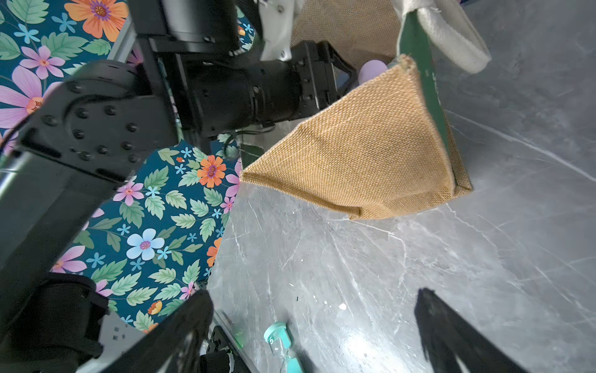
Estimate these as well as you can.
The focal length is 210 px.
fingertips—the canvas bag at <369, 159> distance?
A: 7 cm
B: 29 cm
C: 59 cm
D: 15 cm
-> D
